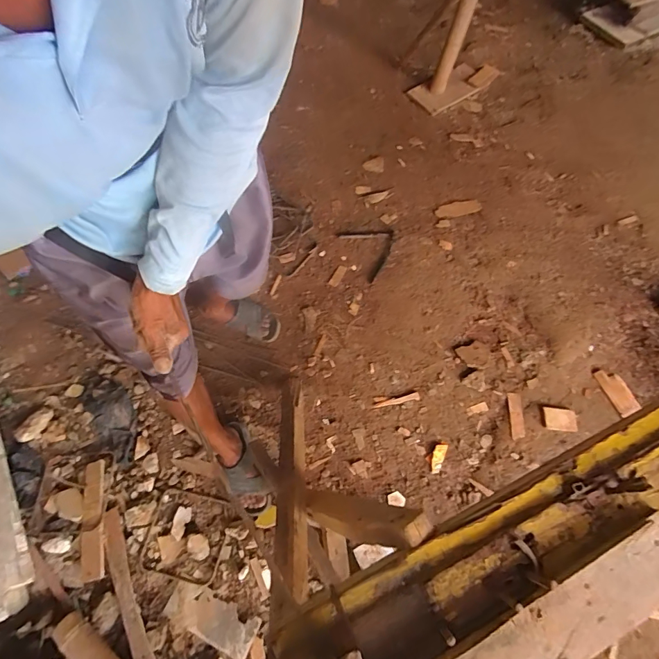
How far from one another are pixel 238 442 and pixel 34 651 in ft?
2.351

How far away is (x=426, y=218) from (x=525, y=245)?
356 mm

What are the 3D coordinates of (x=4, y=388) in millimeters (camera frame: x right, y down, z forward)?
(-1052, 192, 1318)

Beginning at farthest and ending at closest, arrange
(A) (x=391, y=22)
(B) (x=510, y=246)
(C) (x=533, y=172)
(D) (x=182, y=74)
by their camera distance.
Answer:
1. (A) (x=391, y=22)
2. (C) (x=533, y=172)
3. (B) (x=510, y=246)
4. (D) (x=182, y=74)

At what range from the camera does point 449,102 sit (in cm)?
174.8

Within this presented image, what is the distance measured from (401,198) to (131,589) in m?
1.489

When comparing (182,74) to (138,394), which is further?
(138,394)

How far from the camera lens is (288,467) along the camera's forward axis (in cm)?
88.5

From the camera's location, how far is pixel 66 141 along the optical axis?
0.276m

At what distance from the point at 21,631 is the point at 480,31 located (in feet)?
9.318

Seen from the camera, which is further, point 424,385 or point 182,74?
point 424,385

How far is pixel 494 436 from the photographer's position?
1223mm

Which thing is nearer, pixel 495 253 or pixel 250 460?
pixel 250 460

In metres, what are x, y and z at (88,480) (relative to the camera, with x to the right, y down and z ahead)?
(-0.691, 0.432, 1.166)

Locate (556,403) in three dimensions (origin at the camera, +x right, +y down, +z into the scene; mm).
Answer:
(692, 225, 1240)

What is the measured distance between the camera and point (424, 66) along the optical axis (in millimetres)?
1819

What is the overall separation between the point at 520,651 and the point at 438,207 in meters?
1.386

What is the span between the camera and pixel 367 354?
4.356 ft

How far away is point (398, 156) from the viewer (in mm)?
1626

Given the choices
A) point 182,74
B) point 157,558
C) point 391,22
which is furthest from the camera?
point 391,22

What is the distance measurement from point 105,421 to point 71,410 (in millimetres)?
150

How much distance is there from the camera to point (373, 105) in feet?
5.772

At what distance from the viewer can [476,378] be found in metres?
1.273
